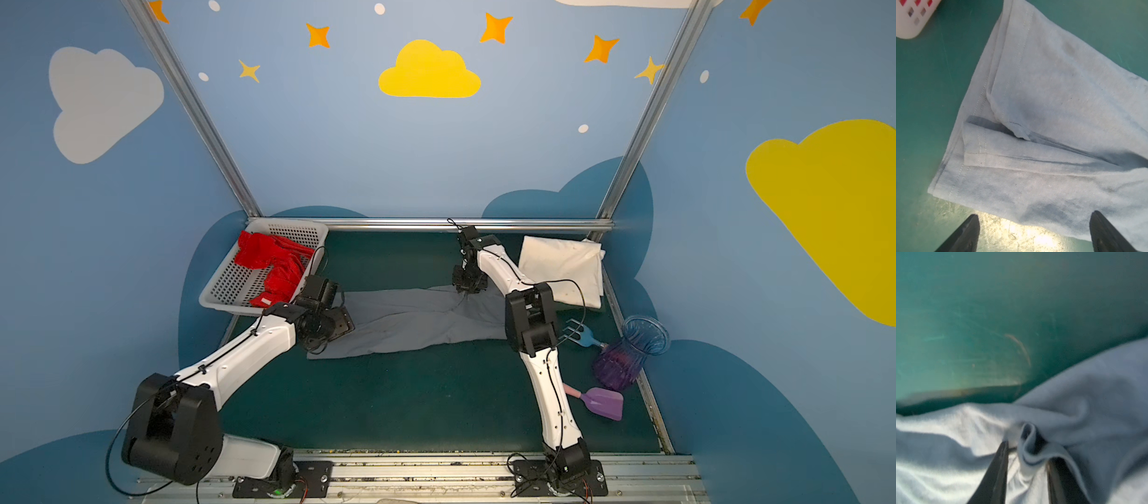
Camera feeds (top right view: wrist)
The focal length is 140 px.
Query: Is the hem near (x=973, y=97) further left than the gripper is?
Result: Yes.
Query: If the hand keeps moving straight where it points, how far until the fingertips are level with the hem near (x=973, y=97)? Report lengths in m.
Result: 0.10
